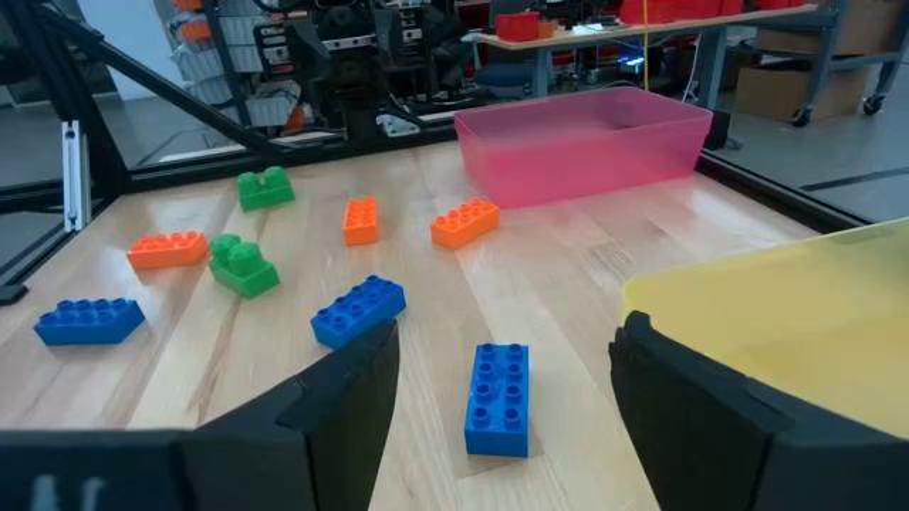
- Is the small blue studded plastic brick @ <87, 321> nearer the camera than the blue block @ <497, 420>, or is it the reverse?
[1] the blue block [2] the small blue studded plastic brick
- 1
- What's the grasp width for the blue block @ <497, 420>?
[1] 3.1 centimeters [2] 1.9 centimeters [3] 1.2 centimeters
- 1
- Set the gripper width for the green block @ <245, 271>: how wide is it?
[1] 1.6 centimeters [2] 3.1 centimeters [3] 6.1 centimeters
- 3
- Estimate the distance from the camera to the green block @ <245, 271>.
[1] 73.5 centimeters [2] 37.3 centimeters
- 2
